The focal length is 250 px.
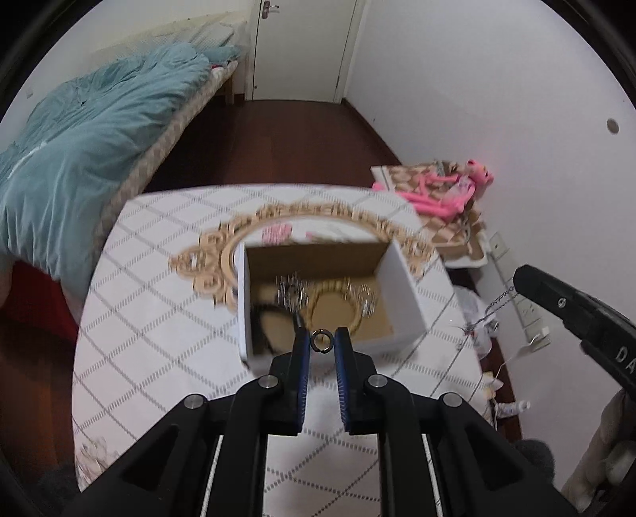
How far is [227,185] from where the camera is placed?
106.9cm

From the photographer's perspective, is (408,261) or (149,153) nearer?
(408,261)

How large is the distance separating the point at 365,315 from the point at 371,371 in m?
0.218

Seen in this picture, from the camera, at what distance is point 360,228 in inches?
15.25

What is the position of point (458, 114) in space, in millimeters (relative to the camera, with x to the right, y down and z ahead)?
(593, -672, 766)

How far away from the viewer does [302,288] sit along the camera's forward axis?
0.303m

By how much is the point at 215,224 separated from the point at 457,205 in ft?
2.340

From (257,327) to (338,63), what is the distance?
2.388 meters

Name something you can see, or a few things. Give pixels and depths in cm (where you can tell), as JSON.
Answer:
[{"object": "white cardboard box", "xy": [402, 278], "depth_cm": 26.8}, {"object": "small dark metal ring", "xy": [321, 341]}]

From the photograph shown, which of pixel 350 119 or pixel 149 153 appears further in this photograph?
pixel 350 119

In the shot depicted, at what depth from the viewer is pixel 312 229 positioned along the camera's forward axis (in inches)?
14.55

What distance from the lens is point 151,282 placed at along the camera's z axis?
0.897 ft

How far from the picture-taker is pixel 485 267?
0.783 meters

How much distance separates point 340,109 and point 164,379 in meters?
2.398

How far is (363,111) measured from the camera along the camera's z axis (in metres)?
1.647

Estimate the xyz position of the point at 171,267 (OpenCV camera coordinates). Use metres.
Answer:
(-0.205, -0.004, 0.292)

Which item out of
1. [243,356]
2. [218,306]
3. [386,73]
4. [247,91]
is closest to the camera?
[243,356]

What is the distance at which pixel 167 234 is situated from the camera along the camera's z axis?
1.051 ft
